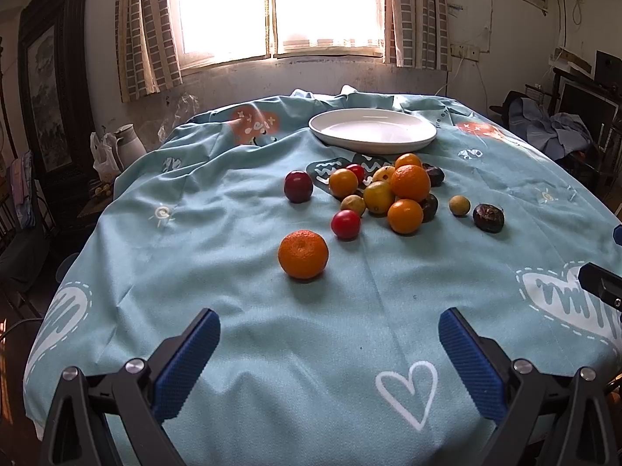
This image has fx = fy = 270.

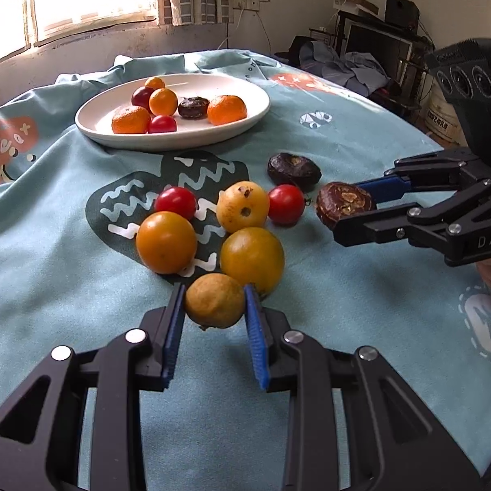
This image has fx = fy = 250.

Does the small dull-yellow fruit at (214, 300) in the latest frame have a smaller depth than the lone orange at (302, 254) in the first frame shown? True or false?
true
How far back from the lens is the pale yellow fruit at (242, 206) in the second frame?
roughly 0.163m
